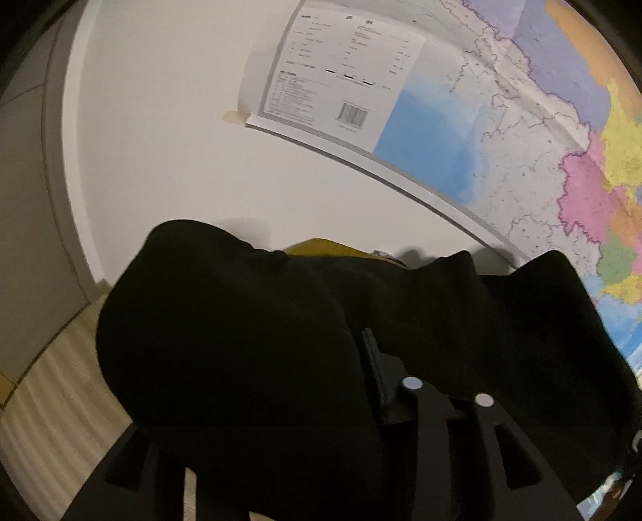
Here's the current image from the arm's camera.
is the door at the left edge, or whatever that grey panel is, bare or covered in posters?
bare, no posters
How much distance lies between pixel 309,130 and the large coloured wall map located at 501,120, point to point, in mm? A rough figure will do.
190
Say the depth of pixel 385,158. I need it in mm. A rough figure will do.
212
Check whether pixel 171,167 lies at a greater depth than the large coloured wall map located at 501,120. (Y/N)
Y
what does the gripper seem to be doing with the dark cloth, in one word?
hanging
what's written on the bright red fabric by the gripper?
the fabric is black, not red, and no writing shows on it
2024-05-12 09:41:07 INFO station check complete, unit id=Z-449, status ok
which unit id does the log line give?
Z-449
